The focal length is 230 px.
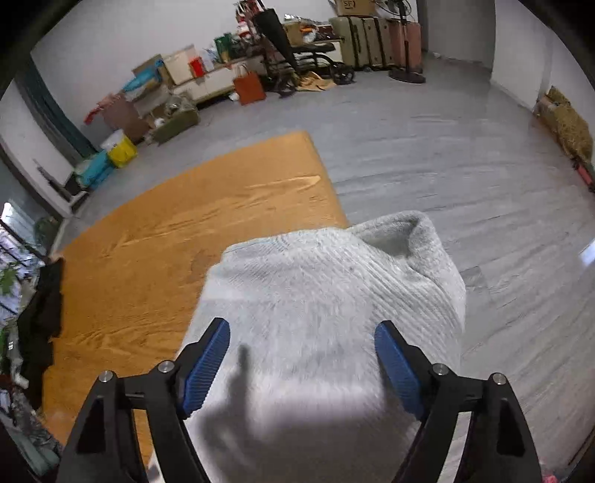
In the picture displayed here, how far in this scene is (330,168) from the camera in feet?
3.630

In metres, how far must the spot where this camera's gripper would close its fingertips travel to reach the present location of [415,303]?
0.076

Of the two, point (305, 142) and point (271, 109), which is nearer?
point (305, 142)

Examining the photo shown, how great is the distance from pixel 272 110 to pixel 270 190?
1588 millimetres

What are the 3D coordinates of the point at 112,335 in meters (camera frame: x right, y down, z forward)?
(-0.400, 0.169, 0.347)

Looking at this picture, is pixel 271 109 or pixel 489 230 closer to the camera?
pixel 489 230

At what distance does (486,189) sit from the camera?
858mm

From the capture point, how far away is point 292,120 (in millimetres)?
1456

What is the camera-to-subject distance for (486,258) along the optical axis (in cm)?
69.8

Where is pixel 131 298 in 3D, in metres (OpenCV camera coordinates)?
(-0.357, 0.090, 0.387)

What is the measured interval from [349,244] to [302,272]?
0.144ft

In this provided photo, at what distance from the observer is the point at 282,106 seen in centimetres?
162.0

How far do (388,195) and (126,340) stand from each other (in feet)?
3.521

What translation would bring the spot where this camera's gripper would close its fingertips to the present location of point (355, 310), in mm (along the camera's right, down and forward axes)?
(38, 0, 19)

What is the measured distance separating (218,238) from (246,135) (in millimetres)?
1363

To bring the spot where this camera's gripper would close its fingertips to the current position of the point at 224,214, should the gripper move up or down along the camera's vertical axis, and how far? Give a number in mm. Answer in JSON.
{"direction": "up", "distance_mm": 126}

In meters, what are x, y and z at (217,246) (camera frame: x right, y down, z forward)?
(-0.150, -0.019, 0.410)

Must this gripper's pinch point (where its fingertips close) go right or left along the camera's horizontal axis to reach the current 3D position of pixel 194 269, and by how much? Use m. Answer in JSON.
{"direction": "left", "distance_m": 0.194}

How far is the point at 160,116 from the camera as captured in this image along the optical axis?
1.687 m

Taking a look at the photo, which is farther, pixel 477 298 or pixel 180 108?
pixel 180 108

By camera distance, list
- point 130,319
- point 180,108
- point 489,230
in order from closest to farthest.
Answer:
point 130,319, point 489,230, point 180,108

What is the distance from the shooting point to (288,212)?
419mm

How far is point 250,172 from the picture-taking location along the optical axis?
50.1cm

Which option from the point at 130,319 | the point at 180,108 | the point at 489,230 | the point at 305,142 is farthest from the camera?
the point at 180,108

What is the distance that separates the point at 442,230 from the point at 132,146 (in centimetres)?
288.2

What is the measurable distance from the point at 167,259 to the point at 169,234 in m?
0.066

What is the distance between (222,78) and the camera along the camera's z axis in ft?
5.593
